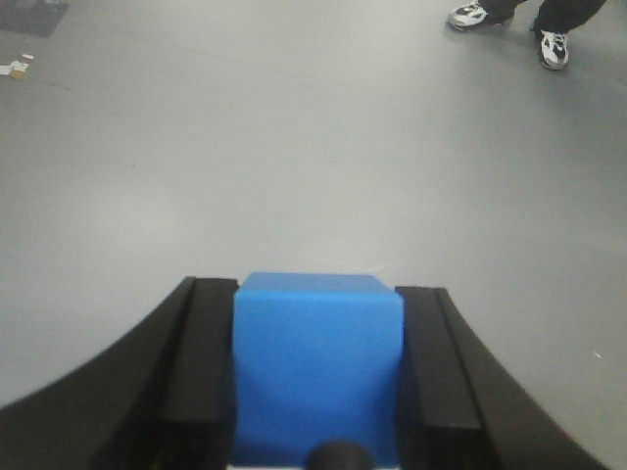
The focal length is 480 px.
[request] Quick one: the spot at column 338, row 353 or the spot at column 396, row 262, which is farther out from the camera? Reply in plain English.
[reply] The spot at column 396, row 262 is further.
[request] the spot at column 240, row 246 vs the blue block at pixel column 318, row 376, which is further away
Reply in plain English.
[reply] The spot at column 240, row 246 is farther.
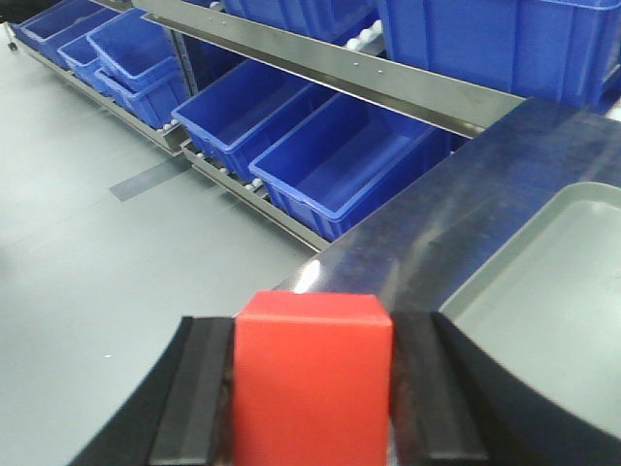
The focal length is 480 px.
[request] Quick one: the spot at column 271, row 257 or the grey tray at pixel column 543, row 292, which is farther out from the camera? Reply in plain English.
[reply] The spot at column 271, row 257 is further.
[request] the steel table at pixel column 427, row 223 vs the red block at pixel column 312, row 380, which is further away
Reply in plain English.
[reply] The steel table is farther.
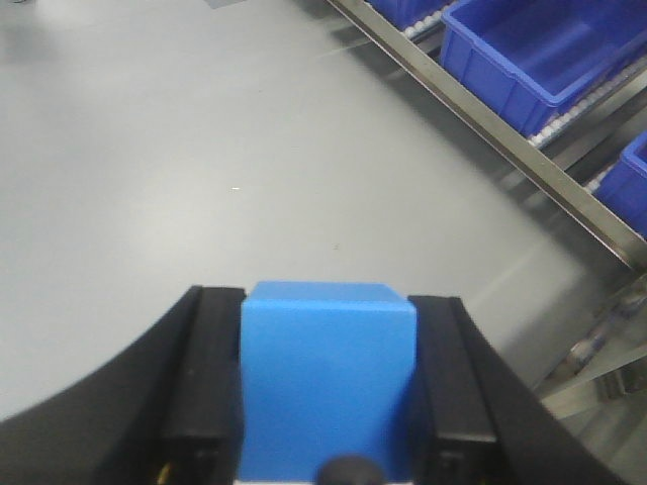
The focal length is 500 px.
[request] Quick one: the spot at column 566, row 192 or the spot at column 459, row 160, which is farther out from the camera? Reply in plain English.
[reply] The spot at column 459, row 160 is further.
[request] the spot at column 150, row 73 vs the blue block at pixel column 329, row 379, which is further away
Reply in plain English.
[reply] The spot at column 150, row 73 is farther.
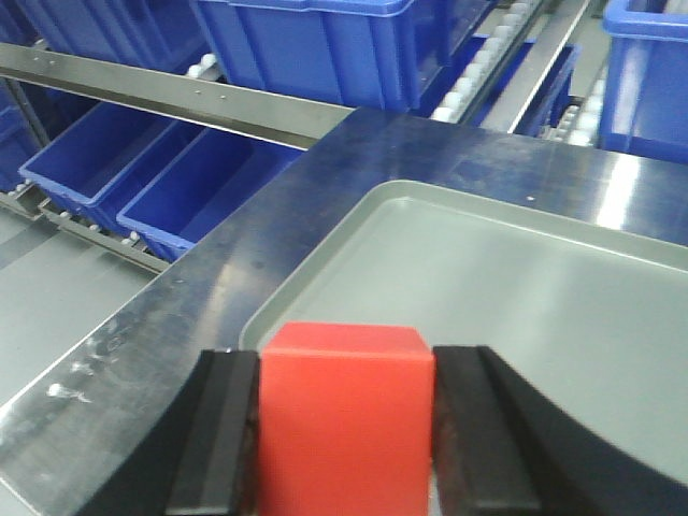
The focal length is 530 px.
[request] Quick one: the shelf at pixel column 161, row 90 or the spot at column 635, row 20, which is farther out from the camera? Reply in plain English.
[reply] The shelf at pixel column 161, row 90 is further.
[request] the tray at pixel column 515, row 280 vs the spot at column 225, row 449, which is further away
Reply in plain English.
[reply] The tray at pixel column 515, row 280 is farther.
